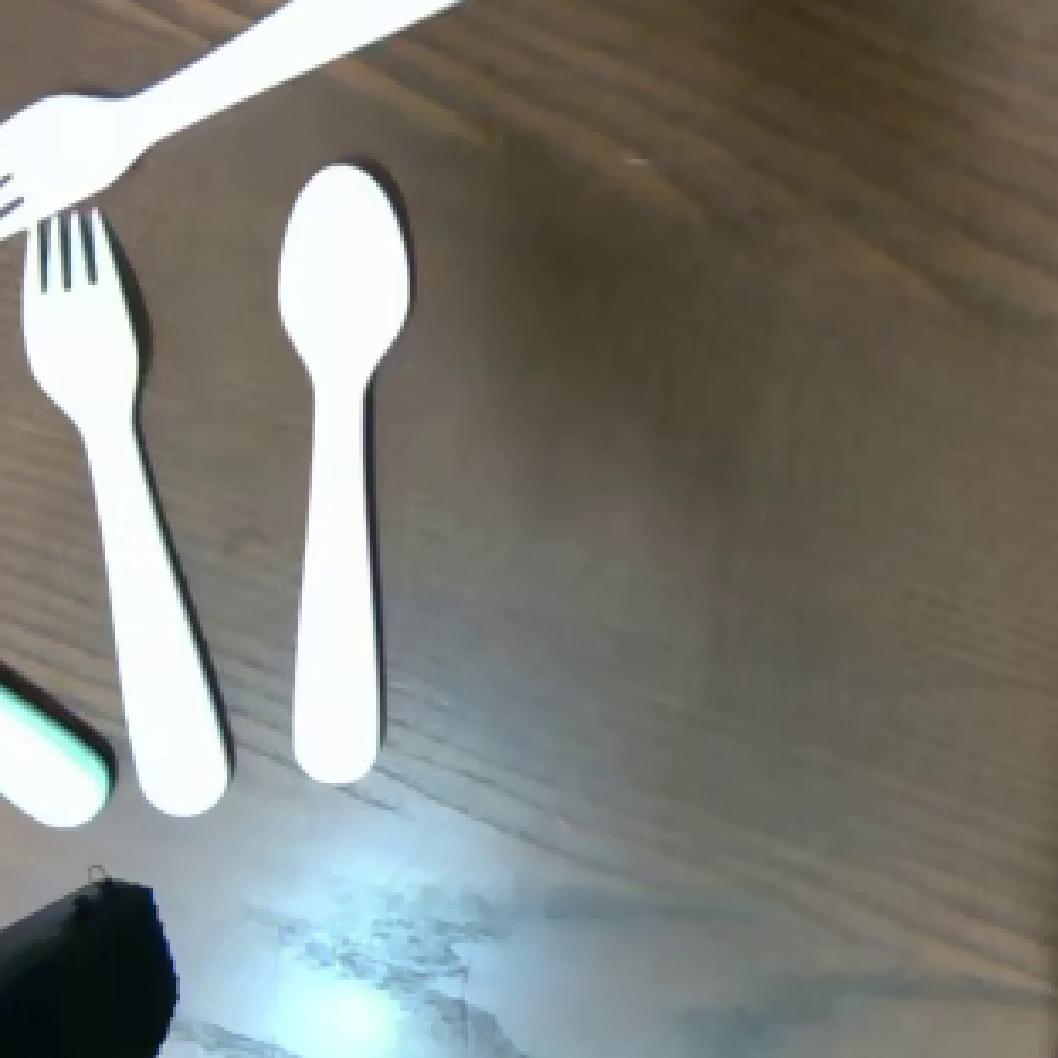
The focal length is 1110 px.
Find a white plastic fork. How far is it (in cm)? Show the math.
Location: (83, 337)
Endpoints: (50, 222), (198, 811)
Apparent size = √((198 - 50)² + (811 - 222)²) = 607 px
Physical size ≈ 16.1 cm
Depth = focal length × physical size / apparent size = 1110 × 16.1 / 607 = 29.4 cm
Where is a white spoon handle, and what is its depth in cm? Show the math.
Location: (337, 615)
Endpoints: (337, 388), (337, 785)
Apparent size = 785 - 388 = 397 px
Physical size ≈ 10.7 cm
Depth = focal length × physical size / apparent size = 1110 × 10.7 / 397 = 29.9 cm
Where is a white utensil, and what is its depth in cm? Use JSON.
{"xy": [59, 150], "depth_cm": 28.7}
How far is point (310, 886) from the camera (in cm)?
29.7
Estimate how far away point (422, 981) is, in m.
0.300
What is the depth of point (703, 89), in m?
0.308
